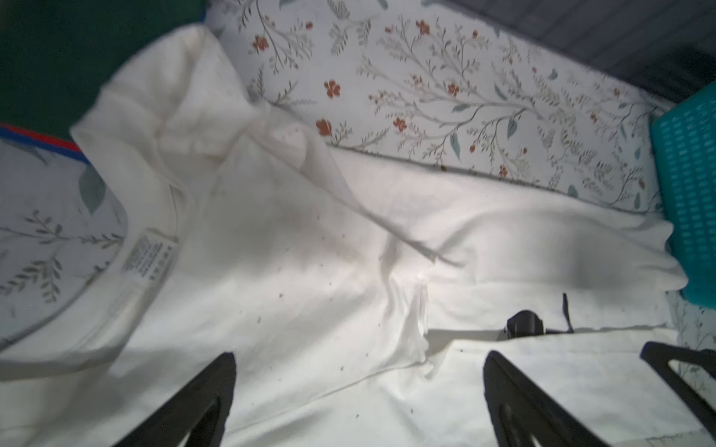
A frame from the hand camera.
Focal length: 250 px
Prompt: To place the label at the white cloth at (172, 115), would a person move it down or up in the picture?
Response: Up

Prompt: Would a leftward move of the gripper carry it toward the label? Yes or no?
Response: Yes

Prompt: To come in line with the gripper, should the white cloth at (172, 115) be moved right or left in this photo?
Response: Right

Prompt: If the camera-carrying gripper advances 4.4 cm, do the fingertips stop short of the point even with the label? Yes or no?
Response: Yes

